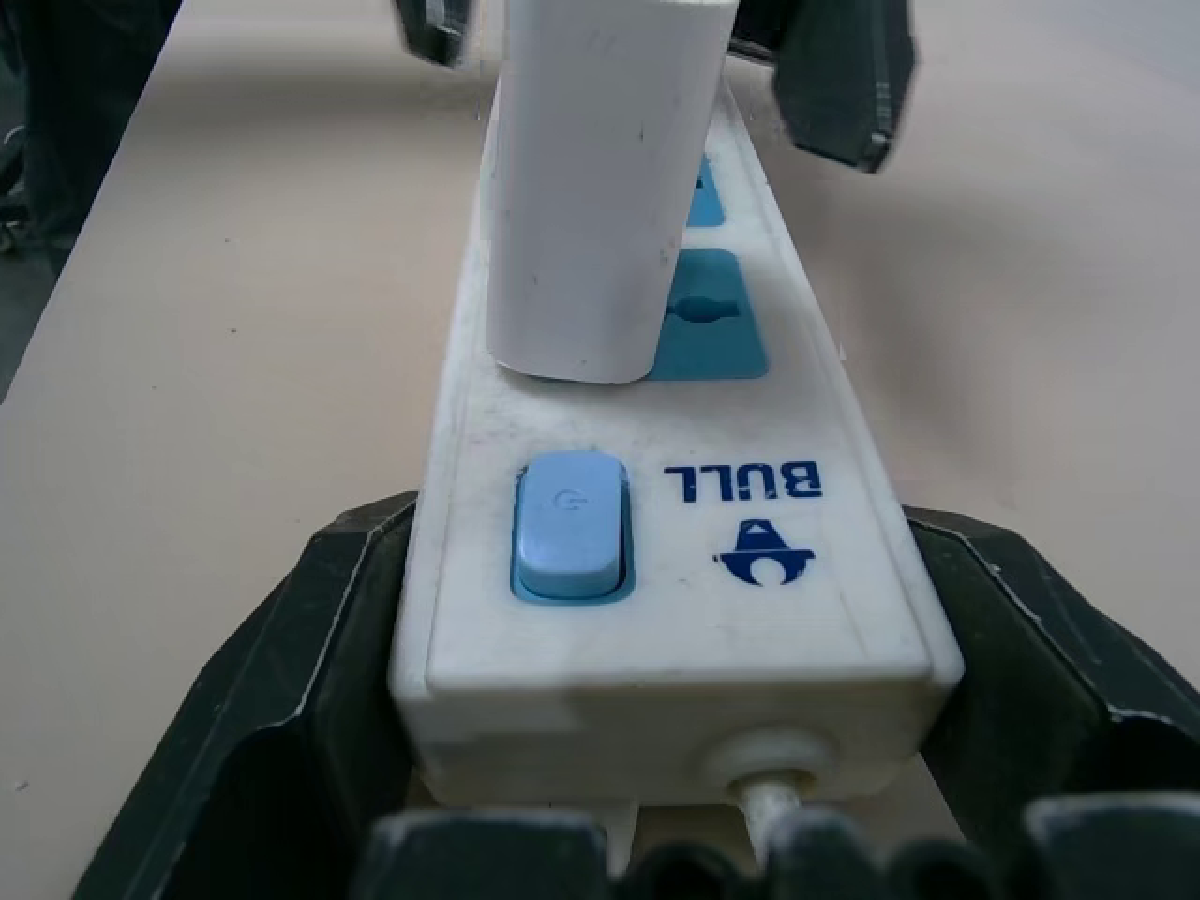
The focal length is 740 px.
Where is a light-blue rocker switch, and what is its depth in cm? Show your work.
Location: (567, 527)
Opposite edges: (514, 525), (627, 525)
Size in the image = 627 − 514 = 113 px
True size ≈ 1.1 cm
Depth = focal length × true size / size in the image = 740 × 1.1 / 113 = 7.2 cm
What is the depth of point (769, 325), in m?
0.101
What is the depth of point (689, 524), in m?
0.078
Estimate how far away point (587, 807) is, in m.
0.081
